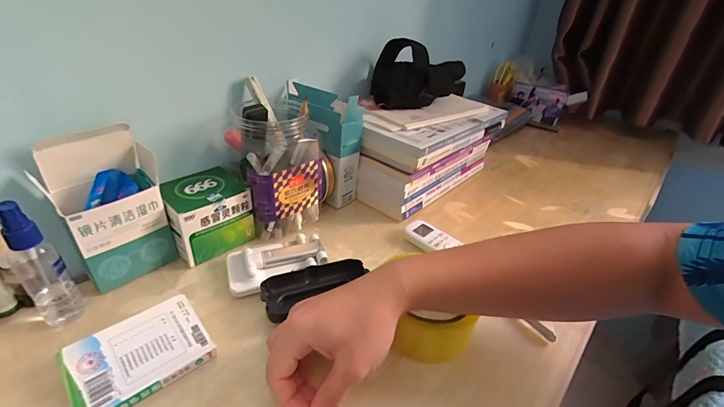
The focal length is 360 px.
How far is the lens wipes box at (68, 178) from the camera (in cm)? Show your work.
Edges: (75, 133), (142, 276)
True span ≈ 16.2 cm
Span in pixels = √((142 - 75)² + (276 - 133)²) = 158 px
Distance = focal length × true span / span in pixels = 360 × 16.2 / 158 = 36.9 cm
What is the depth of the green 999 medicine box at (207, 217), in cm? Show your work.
Edges: (199, 172), (223, 253)
True span ≈ 10.3 cm
Span in pixels = √((223 - 199)² + (253 - 172)²) = 84 px
Distance = focal length × true span / span in pixels = 360 × 10.3 / 84 = 44.1 cm
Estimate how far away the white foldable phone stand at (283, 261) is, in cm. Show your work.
Edges: (227, 277), (322, 245)
True span ≈ 11.5 cm
Span in pixels = √((322 - 227)² + (277 - 245)²) = 100 px
Distance = focal length × true span / span in pixels = 360 × 11.5 / 100 = 41.4 cm
